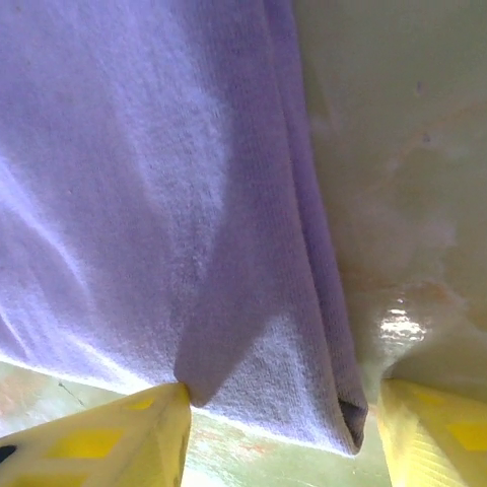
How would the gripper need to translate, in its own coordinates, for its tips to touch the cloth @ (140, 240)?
Left by 1.6 inches / up by 1.0 inches / forward by 1.3 inches
